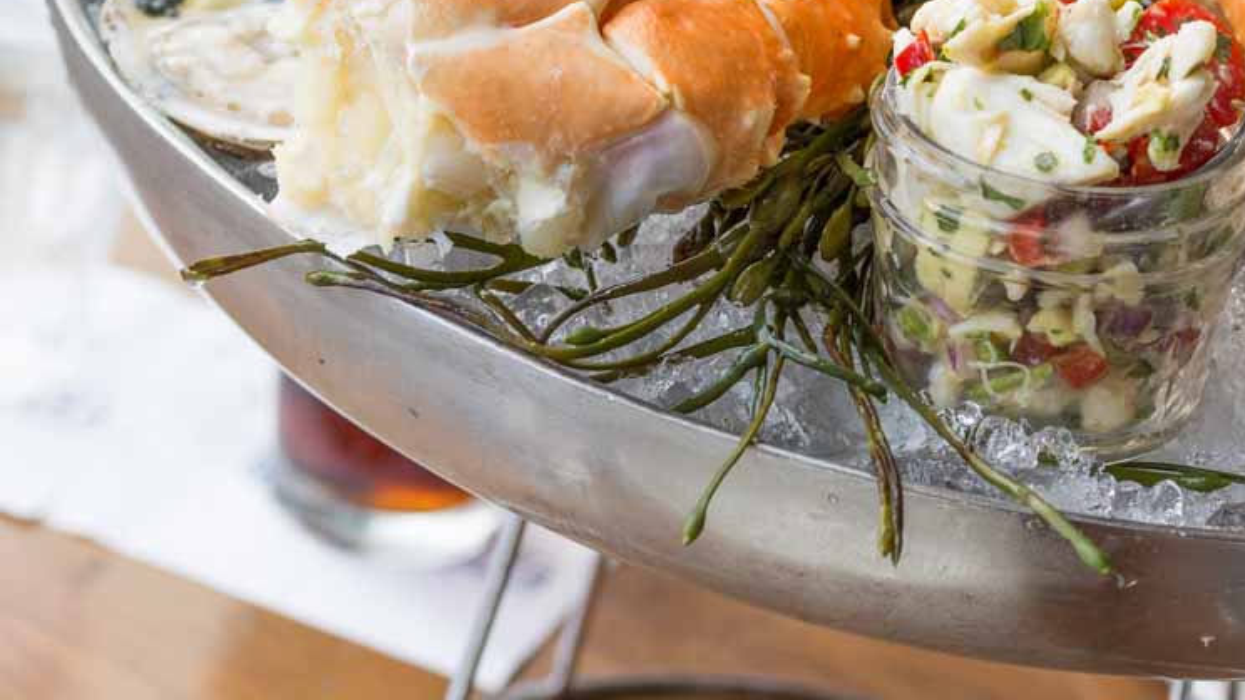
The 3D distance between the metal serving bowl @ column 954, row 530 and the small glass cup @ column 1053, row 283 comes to 4.4 cm.
